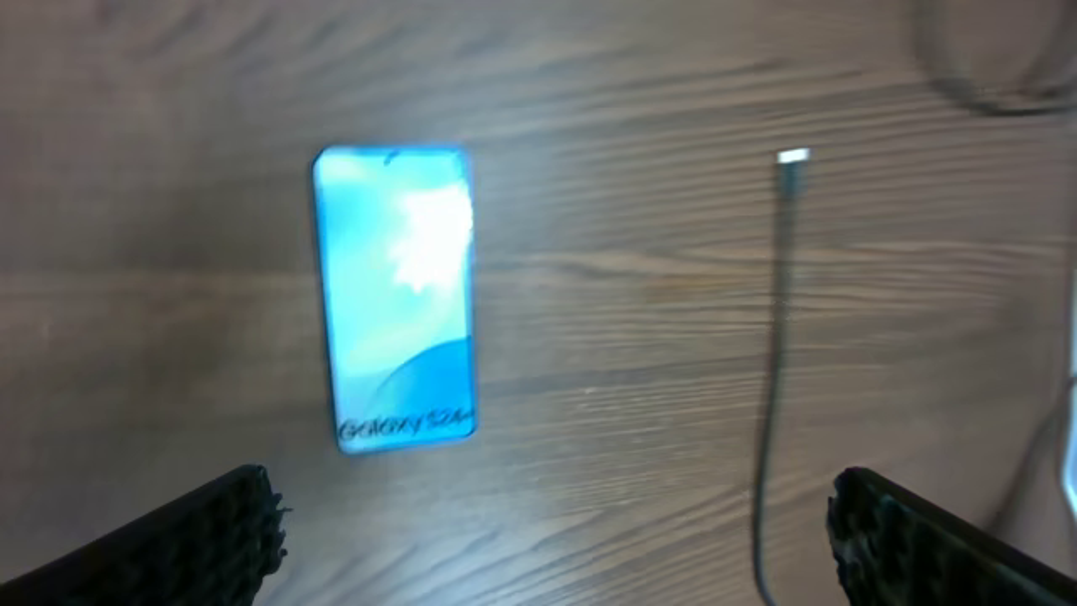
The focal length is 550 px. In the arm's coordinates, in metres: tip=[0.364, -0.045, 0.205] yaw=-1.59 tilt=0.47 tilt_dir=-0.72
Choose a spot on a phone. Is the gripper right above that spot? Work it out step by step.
Phone: pixel (391, 191)
Going straight down, the gripper lands at: (416, 326)
Error right in the image ≈ -0.012 m
Error up in the image ≈ 0.071 m
Image right, in the arm's axes = (cos(yaw), sin(yaw)) = (cos(-1.59), sin(-1.59)) = (-0.019, -1.000)
Image up, in the arm's axes = (-sin(yaw), cos(yaw)) = (1.000, -0.019)
Move = error right * image right + error up * image up = -0.012 * (-0.019, -1.000) + 0.071 * (1.000, -0.019) = (0.071, 0.011) m
New position = tip + move = (0.364, -0.045) + (0.071, 0.011) = (0.435, -0.034) m
Length of the move = sqrt(0.071^2 + 0.011^2) = 0.072 m
Lined up (within 0.02 m)? 0.072 >= 0.02, so no
